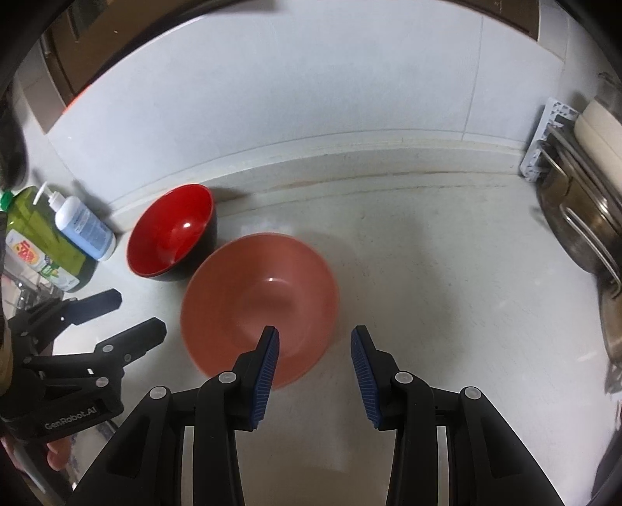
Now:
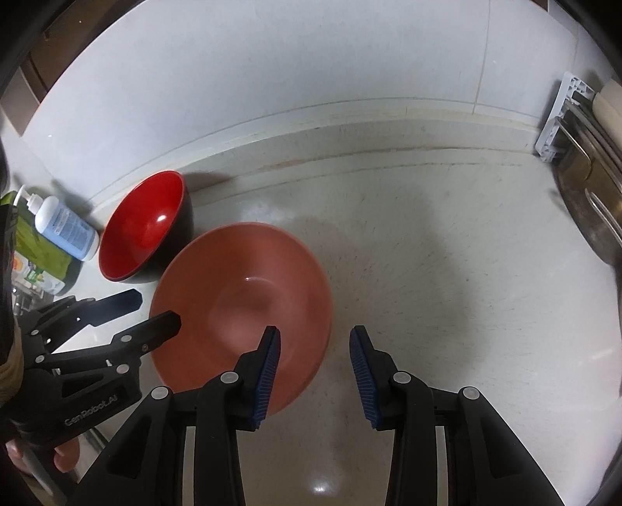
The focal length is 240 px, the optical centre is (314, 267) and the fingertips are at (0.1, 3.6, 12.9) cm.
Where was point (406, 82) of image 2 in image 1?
[403, 115]
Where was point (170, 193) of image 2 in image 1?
[196, 203]
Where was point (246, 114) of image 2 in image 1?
[265, 139]
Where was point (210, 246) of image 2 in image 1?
[236, 251]
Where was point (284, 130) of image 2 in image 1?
[298, 155]
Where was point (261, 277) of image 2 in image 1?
[282, 279]
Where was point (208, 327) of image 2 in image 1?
[233, 321]
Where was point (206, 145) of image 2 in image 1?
[228, 164]
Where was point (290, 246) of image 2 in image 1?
[306, 253]
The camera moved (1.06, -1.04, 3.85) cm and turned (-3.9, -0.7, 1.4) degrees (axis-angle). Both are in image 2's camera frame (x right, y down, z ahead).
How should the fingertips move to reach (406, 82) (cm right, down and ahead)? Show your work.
Same point in image 1: (403, 115)
Lens distortion: too large to triangulate
Estimated depth ≈ 17.5 cm
Right of the camera ≈ 9.2 cm
Down from the camera ≈ -18.5 cm
Offset = (right, down, depth) - fingertips = (9.2, -18.5, 17.5) - (0.1, 3.6, 12.9) = (9.1, -22.1, 4.6) cm
Between the fingers? no
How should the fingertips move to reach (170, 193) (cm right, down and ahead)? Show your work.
Same point in image 1: (196, 203)
Lens distortion: too large to triangulate
Estimated depth ≈ 20.1 cm
Right of the camera ≈ -14.5 cm
Down from the camera ≈ -7.4 cm
Offset = (right, down, depth) - fingertips = (-14.5, -7.4, 20.1) - (0.1, 3.6, 12.9) = (-14.6, -11.0, 7.2) cm
Between the fingers? no
